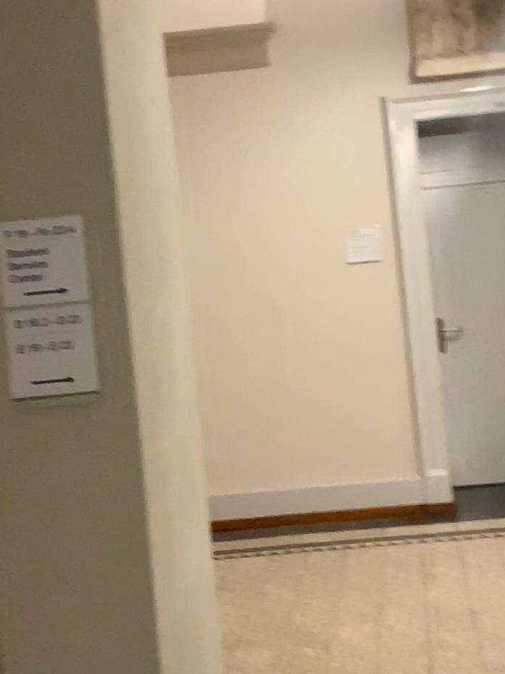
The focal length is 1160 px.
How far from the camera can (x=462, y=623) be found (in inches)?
185

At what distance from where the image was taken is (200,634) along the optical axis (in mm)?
3081

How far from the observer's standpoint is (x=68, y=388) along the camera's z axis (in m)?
2.81

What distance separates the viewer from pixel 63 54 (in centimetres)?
276

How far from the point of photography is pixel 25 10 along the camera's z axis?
9.06 ft

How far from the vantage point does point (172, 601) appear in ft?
10.0

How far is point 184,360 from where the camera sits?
3332 mm

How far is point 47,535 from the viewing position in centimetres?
284

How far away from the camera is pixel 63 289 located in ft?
9.15
